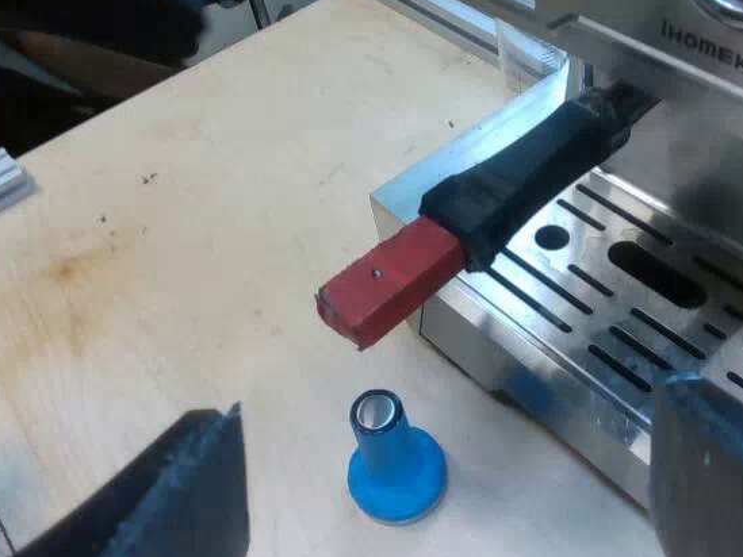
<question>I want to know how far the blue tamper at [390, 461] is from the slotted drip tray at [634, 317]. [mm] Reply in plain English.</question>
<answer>The segment joining the blue tamper at [390, 461] and the slotted drip tray at [634, 317] has a length of 139 mm.</answer>
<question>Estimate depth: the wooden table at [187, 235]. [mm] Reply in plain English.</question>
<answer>Relative to the camera, the wooden table at [187, 235] sits at a depth of 570 mm.</answer>
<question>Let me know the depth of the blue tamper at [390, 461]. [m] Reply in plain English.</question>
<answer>The distance from the camera to the blue tamper at [390, 461] is 0.391 m.</answer>
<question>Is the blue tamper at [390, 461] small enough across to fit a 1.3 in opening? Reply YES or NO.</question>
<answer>NO</answer>
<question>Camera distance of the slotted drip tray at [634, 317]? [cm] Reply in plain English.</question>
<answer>The slotted drip tray at [634, 317] appears at a camera distance of 41.2 cm.</answer>
